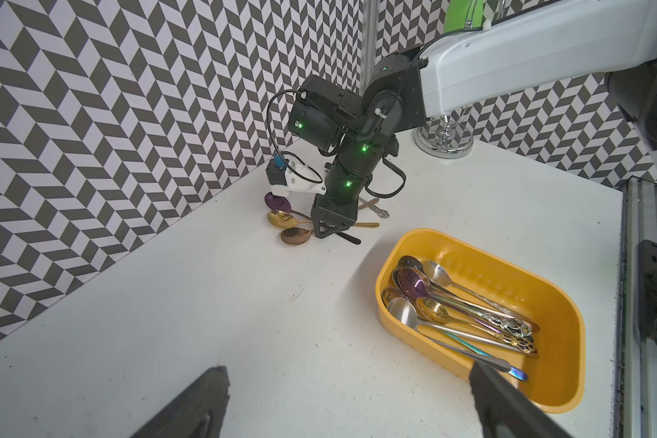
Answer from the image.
end effector lateral offset to the purple spoon near (277, 203)	left: 105 millimetres
the silver spoon near (401, 309) offset from gripper (L/R)	right: 98 millimetres
